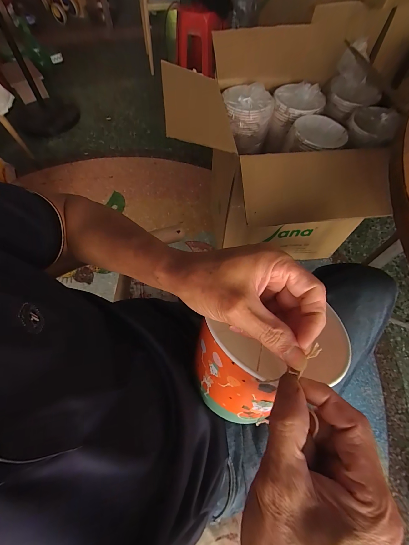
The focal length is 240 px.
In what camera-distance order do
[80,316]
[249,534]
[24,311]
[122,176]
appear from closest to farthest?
[249,534], [24,311], [80,316], [122,176]

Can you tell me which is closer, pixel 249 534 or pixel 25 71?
pixel 249 534

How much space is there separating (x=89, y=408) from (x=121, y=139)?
1.874 metres

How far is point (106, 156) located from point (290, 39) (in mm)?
1170

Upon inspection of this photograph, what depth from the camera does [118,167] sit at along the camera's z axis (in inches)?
59.31

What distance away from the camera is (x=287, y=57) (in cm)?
97.5

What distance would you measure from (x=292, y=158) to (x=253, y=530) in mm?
689

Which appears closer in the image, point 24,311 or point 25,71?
point 24,311

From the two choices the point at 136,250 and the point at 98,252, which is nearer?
the point at 136,250

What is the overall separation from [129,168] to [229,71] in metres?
0.785

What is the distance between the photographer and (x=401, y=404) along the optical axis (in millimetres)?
894

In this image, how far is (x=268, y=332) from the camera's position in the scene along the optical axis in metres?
0.177

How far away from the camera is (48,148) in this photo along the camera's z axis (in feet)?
5.114

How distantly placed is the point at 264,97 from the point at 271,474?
92.6 cm

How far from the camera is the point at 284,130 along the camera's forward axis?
78.9cm

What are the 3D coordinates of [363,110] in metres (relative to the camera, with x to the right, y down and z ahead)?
(0.484, -0.495, 0.733)

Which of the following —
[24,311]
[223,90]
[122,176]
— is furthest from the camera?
[122,176]

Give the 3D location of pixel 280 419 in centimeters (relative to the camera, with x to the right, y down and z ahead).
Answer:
(4.8, 9.3, 15.2)

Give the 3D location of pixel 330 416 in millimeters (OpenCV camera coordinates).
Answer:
(82, 94, 157)

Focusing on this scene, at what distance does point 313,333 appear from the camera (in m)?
0.170

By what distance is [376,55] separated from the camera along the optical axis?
49.96 inches

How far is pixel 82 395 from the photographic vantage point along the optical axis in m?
0.187

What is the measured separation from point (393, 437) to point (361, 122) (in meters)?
1.062
